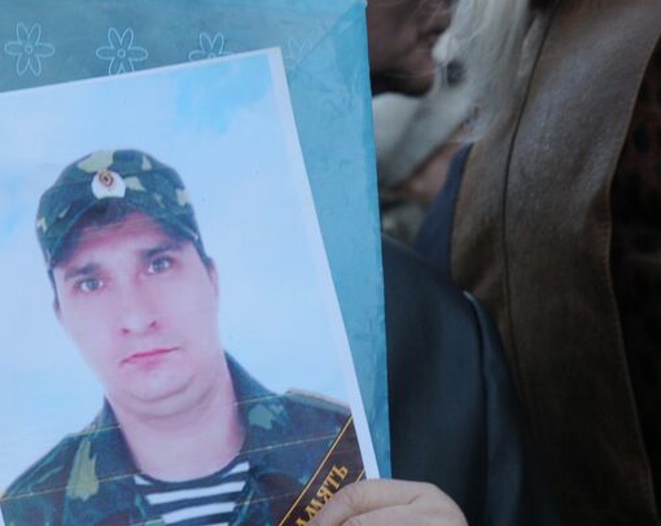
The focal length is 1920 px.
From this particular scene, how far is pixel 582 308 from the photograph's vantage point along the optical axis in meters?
2.36

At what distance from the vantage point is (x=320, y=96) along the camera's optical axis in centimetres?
187

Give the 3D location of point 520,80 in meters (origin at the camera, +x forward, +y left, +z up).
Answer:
(2.64, -0.26, 0.25)

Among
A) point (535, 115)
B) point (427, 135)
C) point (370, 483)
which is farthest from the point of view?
point (427, 135)

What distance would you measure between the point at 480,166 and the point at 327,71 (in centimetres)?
88

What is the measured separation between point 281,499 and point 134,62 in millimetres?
442

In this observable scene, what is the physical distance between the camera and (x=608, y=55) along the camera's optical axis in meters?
2.38

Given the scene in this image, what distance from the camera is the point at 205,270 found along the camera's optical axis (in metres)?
1.81

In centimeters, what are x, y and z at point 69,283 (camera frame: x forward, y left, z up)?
(178, 24, -2)

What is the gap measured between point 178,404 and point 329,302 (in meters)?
0.18

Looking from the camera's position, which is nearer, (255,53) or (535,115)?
(255,53)

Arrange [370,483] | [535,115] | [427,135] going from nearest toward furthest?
[370,483], [535,115], [427,135]

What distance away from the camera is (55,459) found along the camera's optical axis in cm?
176

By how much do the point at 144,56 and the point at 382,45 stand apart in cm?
167

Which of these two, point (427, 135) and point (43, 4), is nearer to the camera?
point (43, 4)

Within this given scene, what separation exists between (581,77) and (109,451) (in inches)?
37.0

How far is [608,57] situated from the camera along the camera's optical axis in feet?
7.80

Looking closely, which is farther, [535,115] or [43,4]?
[535,115]

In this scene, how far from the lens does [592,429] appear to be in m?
2.39

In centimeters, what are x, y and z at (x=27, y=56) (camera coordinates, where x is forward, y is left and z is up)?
(182, 29, 20)

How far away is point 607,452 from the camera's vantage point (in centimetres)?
238

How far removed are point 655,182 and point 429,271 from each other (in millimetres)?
302

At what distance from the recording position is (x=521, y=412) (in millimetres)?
2160
